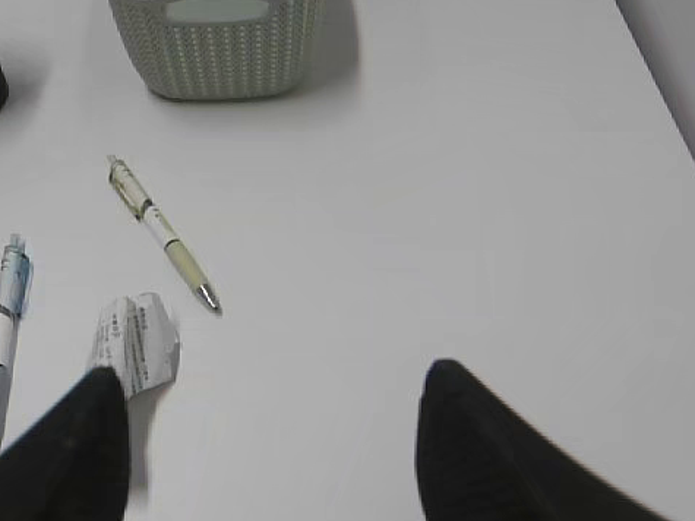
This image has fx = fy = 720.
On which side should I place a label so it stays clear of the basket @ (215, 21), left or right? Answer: Right
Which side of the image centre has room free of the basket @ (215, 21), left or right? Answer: Right
